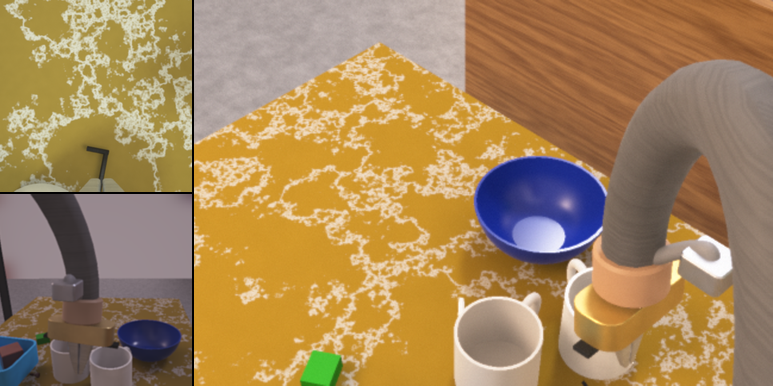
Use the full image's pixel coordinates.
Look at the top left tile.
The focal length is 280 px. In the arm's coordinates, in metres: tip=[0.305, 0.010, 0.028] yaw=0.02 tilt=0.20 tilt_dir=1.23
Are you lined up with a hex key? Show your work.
Hex key: at (103, 161)
Going straight down, the gripper lands at: (94, 155)
Offset right in the image ~ 0.008 m
Offset up in the image ~ -0.004 m
Image right, in the arm's axes = (cos(yaw), sin(yaw)) = (cos(0.02), sin(0.02)) = (1.000, 0.020)
Image up, in the arm's axes = (-sin(yaw), cos(yaw)) = (-0.020, 1.000)
Move = offset right * image right + offset up * image up = 0.008 * (1.000, 0.020) + (-0.004) * (-0.020, 1.000) = (0.008, -0.004) m
Target = tip + move = (0.305, 0.010) + (0.008, -0.004) = (0.313, 0.006) m
Length of the move = sqrt(0.008**2 + (-0.004)**2) = 0.009 m
Lined up (within 0.02 m)? 0.009 < 0.02, so yes
